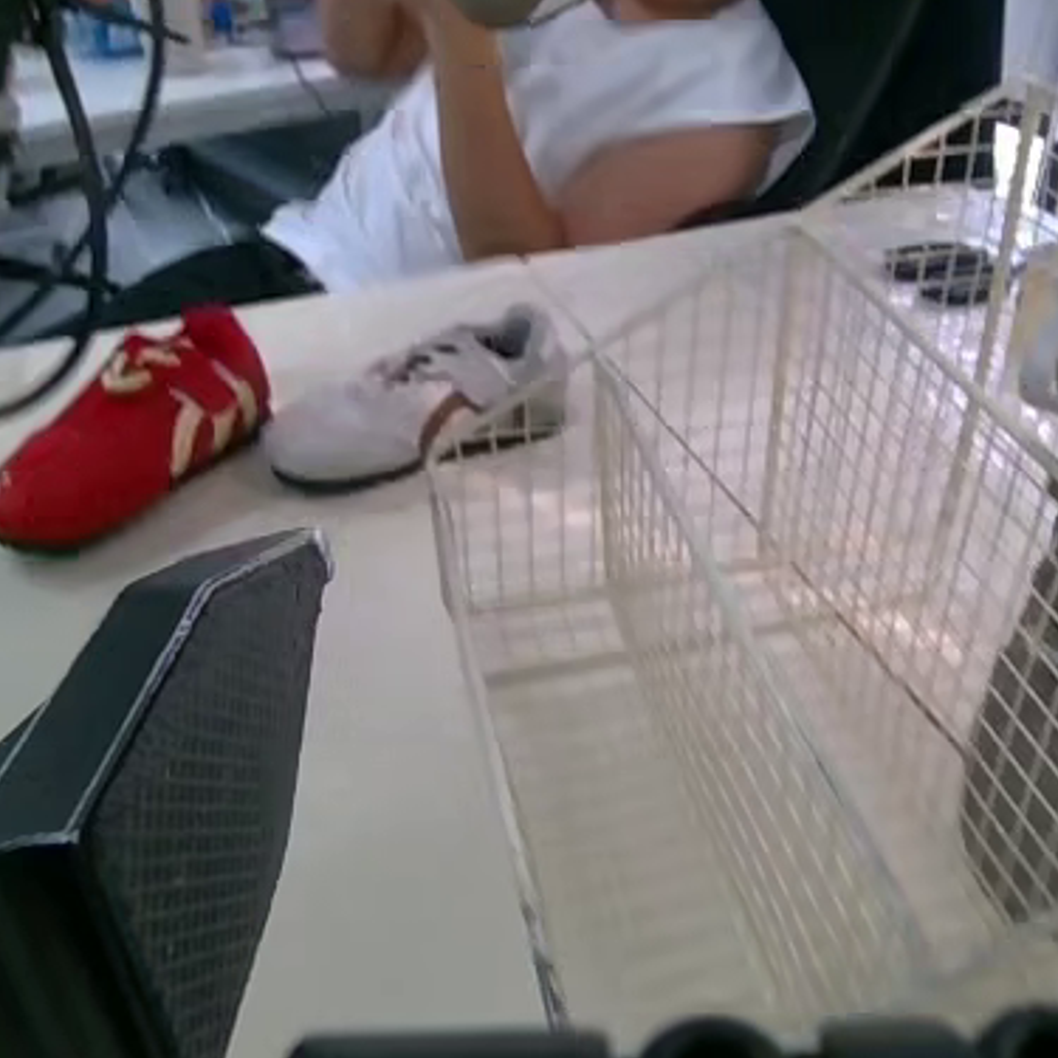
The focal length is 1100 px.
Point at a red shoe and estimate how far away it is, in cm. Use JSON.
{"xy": [179, 402], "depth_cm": 54.4}
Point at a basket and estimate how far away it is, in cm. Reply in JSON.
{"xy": [887, 771], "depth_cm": 41.2}
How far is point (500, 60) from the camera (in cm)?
99.5
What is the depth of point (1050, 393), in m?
0.23
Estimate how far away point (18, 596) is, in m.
0.49
